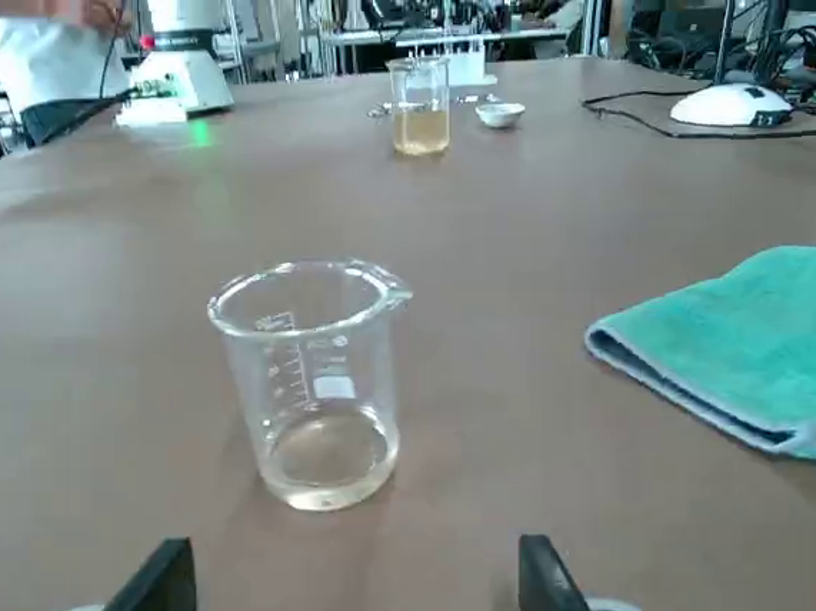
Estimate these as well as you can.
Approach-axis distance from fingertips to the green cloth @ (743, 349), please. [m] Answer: 0.091
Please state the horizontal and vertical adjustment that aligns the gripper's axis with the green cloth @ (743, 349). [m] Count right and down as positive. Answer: (0.162, -0.043)
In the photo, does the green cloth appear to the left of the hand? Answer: no
